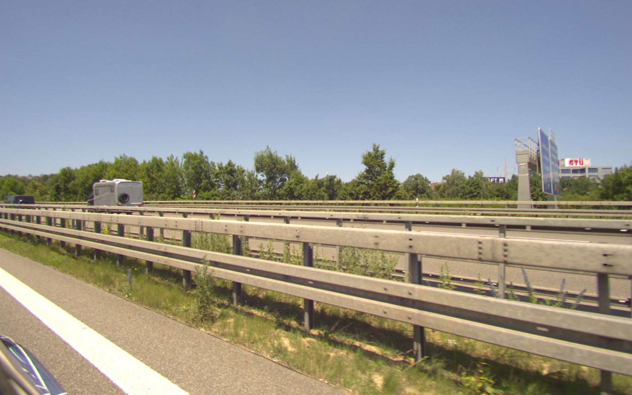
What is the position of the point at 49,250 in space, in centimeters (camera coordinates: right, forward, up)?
(-757, 962, -147)

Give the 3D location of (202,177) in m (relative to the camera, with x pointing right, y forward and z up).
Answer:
(-14.15, 42.76, 2.47)

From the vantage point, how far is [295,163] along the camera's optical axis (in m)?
35.3

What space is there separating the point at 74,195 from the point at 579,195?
7571 centimetres

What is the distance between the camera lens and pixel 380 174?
28.1m

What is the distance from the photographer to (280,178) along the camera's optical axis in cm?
3709

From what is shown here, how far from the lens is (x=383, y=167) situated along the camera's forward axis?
28.4m

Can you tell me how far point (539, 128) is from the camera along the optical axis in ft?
85.7

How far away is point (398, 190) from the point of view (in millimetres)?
27559

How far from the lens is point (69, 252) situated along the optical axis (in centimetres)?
969

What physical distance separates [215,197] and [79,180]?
3273 cm

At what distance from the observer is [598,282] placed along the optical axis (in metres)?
2.39

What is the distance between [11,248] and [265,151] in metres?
25.9

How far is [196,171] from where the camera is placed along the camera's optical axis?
42547 mm

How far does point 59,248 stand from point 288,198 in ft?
80.3

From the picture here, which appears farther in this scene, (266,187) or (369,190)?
(266,187)

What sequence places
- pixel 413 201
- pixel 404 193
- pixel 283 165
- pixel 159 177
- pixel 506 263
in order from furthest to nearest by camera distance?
pixel 159 177 > pixel 283 165 > pixel 404 193 > pixel 413 201 > pixel 506 263

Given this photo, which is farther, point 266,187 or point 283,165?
point 266,187

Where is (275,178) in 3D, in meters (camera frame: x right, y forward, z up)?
(-4.49, 37.69, 2.02)

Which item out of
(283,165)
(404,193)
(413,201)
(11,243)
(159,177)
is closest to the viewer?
(11,243)

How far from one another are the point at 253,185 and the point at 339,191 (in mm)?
10846

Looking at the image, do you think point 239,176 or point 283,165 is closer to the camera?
point 283,165

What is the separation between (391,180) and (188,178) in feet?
93.4
